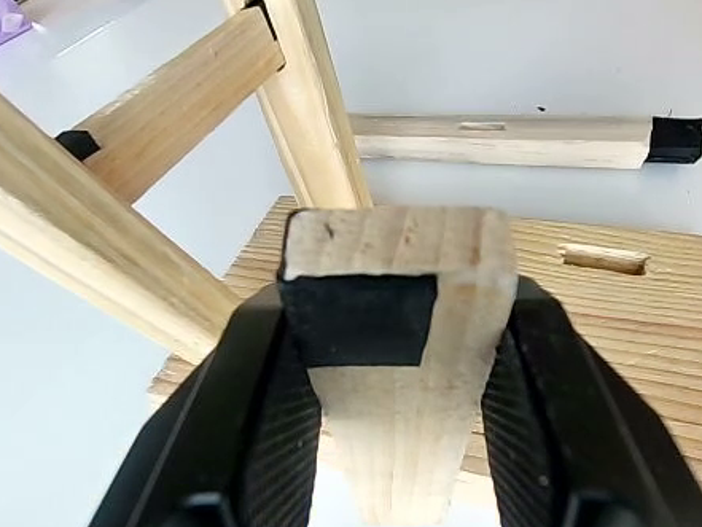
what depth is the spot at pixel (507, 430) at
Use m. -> 0.072 metres
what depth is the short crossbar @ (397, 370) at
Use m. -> 0.080 metres
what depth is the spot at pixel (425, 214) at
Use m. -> 0.070 metres
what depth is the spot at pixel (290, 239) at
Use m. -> 0.070 metres
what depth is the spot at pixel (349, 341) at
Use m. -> 0.074 metres
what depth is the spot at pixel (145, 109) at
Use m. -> 0.151 metres
